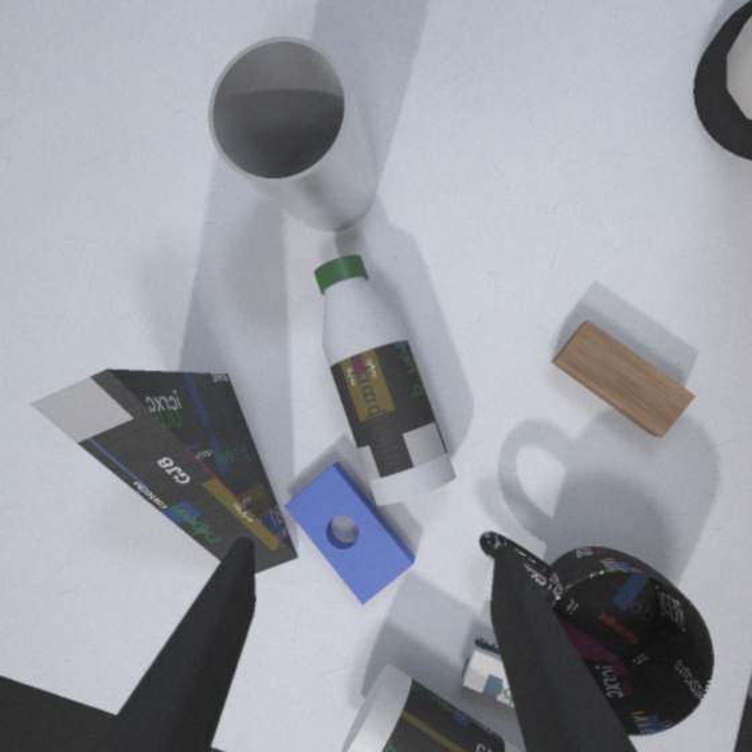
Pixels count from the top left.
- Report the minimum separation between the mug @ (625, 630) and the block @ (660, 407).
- about 6.6 cm
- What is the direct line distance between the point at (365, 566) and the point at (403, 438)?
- about 9.1 cm
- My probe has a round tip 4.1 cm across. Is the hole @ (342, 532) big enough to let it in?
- no
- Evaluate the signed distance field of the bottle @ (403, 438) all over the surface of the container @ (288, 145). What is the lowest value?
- about 2.3 cm
